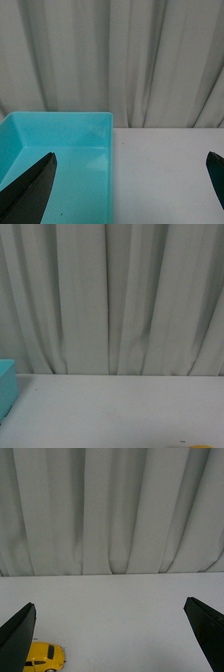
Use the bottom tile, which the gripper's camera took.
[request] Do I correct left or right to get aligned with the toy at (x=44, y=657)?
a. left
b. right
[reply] a
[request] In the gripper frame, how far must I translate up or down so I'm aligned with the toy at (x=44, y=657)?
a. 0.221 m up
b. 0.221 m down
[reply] b
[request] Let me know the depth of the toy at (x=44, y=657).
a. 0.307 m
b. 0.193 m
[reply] a
